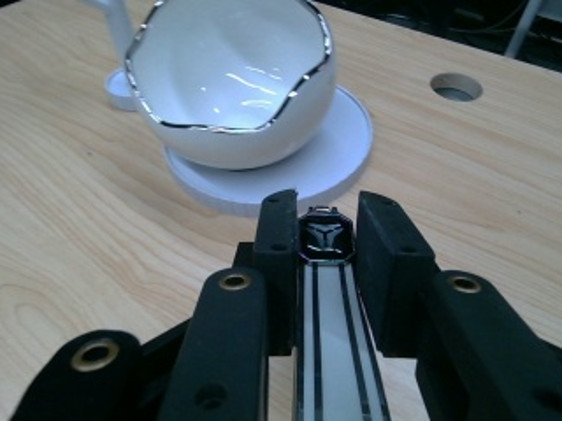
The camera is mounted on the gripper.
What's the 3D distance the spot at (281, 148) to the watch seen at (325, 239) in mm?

About 141mm

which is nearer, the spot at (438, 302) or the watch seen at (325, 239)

The spot at (438, 302)

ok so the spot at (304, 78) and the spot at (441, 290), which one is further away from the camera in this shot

The spot at (304, 78)

